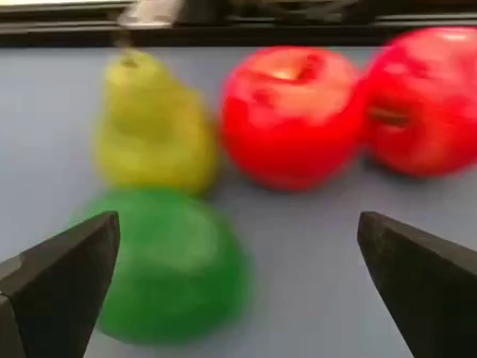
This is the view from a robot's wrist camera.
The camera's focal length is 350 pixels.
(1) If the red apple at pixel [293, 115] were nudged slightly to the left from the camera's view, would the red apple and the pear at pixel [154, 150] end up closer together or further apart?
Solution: Closer together
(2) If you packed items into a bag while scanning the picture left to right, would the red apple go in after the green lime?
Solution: Yes
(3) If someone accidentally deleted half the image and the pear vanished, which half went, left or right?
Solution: Left
